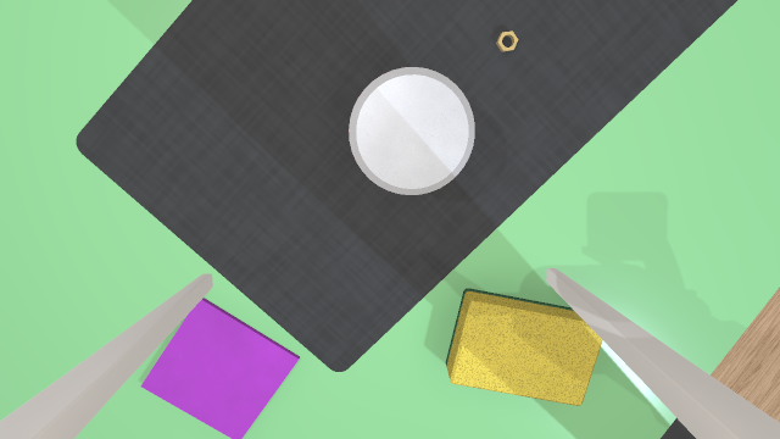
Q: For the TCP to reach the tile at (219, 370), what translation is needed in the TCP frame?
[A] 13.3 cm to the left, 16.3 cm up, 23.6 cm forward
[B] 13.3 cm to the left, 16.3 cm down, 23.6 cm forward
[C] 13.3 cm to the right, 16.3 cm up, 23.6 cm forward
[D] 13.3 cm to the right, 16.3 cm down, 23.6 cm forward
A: B
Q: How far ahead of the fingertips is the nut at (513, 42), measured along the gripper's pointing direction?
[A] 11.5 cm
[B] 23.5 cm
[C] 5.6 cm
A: B
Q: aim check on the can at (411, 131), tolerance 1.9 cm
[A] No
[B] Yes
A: A
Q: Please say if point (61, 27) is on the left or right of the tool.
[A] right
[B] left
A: B
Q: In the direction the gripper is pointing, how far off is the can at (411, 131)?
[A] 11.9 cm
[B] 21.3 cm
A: A
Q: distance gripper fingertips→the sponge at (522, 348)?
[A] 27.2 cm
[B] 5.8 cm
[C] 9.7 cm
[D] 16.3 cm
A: A
